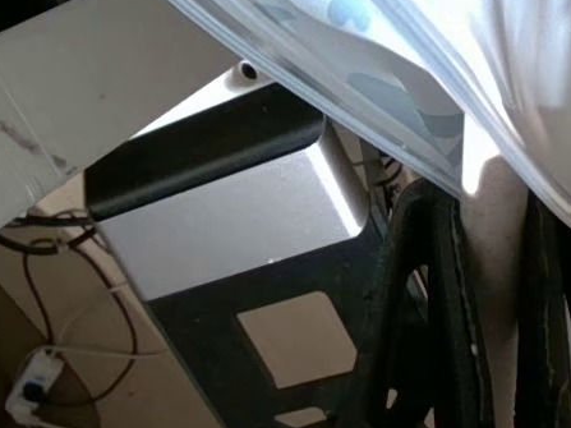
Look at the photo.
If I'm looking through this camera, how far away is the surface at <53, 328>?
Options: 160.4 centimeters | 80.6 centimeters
160.4 centimeters

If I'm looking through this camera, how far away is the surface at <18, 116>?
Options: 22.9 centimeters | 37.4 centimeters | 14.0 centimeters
22.9 centimeters

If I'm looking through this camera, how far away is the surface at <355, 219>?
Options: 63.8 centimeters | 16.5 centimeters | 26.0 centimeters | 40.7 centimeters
40.7 centimeters

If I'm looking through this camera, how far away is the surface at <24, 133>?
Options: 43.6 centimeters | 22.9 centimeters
22.9 centimeters

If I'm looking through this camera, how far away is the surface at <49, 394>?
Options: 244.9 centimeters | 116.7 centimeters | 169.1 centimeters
169.1 centimeters

